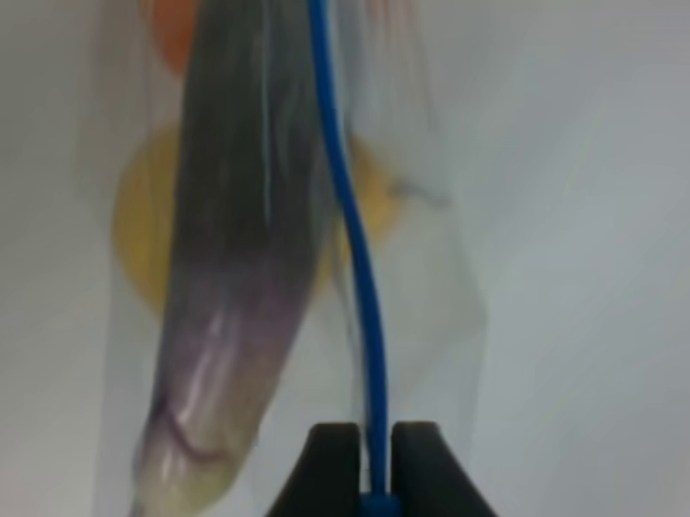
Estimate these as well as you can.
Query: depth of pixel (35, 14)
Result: 33.2cm, roughly.
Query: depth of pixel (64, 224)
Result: 33.9cm, roughly.
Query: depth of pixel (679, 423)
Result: 43.3cm, roughly.
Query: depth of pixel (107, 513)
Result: 35.0cm, roughly.
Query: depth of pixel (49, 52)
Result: 33.5cm, roughly.
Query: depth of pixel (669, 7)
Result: 39.8cm, roughly.
